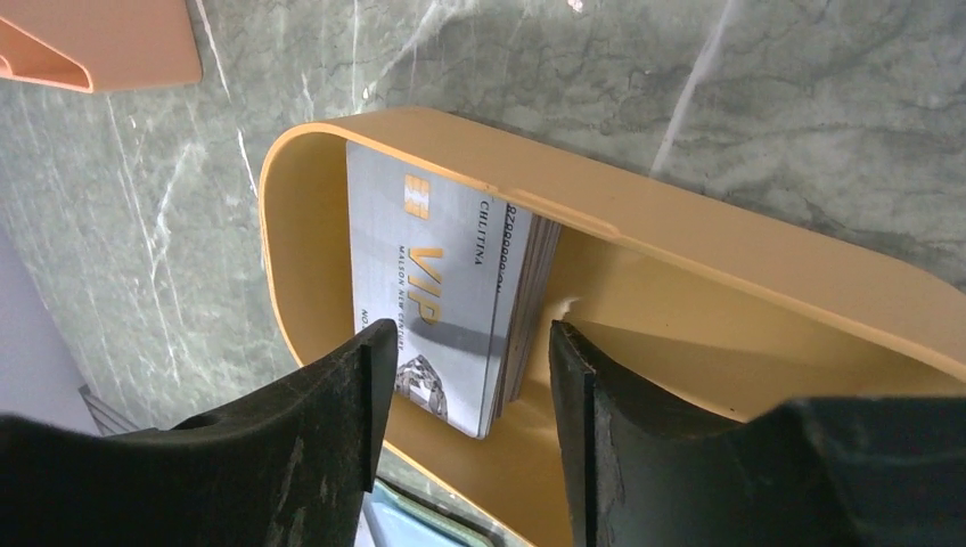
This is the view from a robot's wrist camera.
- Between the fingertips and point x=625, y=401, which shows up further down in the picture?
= point x=625, y=401
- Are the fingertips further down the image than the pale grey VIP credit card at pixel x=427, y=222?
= yes
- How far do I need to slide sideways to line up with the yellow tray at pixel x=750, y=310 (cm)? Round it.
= 7 to the right
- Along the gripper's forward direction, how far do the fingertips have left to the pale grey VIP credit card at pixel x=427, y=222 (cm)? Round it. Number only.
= 1
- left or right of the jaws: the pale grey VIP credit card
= left
